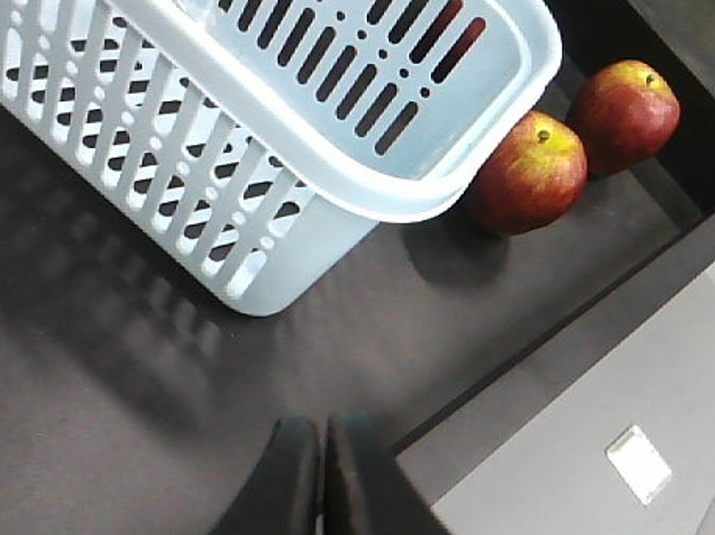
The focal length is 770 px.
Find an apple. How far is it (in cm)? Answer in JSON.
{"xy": [534, 175], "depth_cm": 46.0}
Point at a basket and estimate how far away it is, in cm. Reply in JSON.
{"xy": [270, 95], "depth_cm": 26.7}
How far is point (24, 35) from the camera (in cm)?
33.8
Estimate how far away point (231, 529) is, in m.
0.083
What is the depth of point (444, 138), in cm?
42.4
